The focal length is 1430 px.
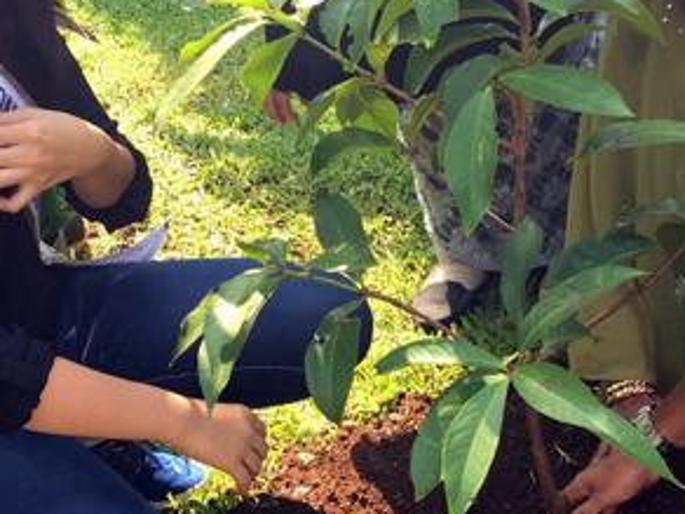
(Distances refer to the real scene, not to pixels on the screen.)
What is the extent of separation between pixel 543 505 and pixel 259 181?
4.70 feet

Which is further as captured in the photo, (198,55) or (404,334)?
(404,334)

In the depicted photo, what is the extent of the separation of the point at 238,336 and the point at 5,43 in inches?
30.8

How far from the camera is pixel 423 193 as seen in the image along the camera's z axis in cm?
263

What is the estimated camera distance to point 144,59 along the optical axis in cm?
403

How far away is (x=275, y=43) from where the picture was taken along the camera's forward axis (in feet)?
4.95

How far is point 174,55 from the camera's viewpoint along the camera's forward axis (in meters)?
4.05

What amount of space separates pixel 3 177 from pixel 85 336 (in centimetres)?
38

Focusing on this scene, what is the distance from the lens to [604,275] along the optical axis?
1351 millimetres

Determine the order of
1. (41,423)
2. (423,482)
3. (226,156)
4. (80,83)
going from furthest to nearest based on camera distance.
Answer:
(226,156), (80,83), (41,423), (423,482)

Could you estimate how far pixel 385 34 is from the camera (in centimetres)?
147

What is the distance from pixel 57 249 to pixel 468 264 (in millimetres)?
758

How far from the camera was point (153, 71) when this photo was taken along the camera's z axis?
3.95m

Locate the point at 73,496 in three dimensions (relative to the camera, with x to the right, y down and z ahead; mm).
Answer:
(-330, 295, 1809)

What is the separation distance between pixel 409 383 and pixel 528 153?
45cm

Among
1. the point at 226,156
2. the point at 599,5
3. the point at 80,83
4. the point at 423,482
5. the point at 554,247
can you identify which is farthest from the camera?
the point at 226,156

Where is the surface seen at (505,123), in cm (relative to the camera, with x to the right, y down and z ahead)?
(28, -23, 241)

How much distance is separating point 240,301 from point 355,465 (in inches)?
33.2

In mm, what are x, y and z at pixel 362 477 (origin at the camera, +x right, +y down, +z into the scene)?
(32, 339, 2215)

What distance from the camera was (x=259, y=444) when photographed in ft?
6.13

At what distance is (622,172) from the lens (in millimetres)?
2175

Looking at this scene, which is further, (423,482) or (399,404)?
(399,404)

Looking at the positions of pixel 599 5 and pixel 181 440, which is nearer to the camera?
pixel 599 5
